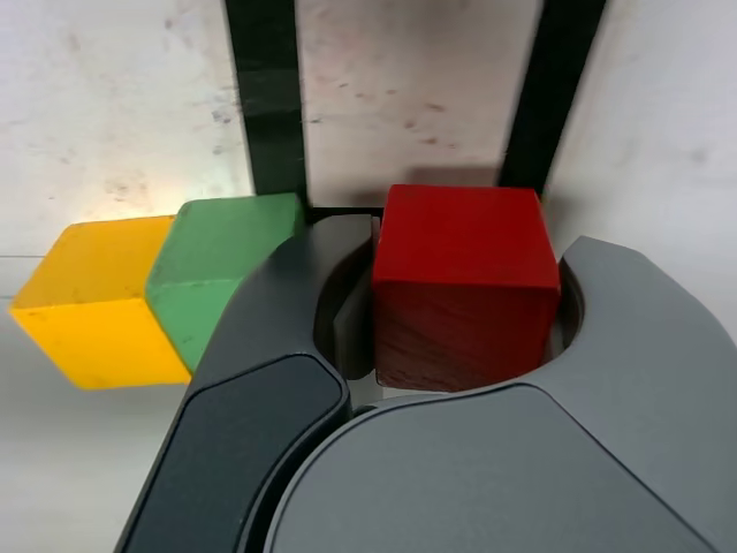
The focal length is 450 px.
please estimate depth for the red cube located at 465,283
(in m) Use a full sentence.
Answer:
Measured from the camera, the red cube located at 465,283 is 0.093 metres away.
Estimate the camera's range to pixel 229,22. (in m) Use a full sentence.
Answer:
From where the picture was taken, pixel 229,22 is about 0.112 metres away.
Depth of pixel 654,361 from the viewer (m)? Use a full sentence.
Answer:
Relative to the camera, pixel 654,361 sits at a depth of 0.067 metres.
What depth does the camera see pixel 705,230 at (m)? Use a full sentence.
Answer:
Seen from the camera, pixel 705,230 lies at a depth of 0.167 metres.
